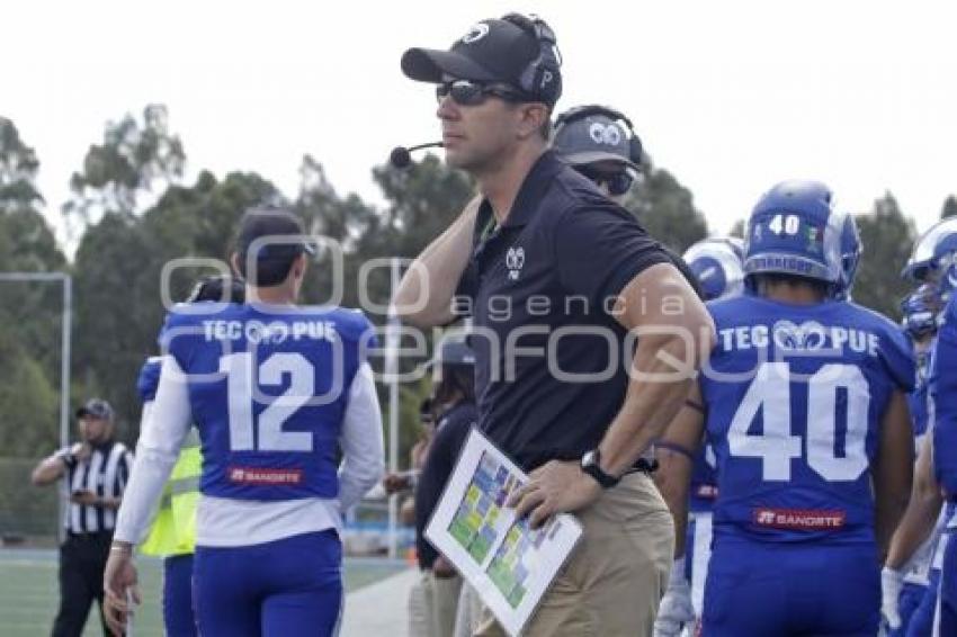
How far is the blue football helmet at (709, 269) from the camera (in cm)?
946.9
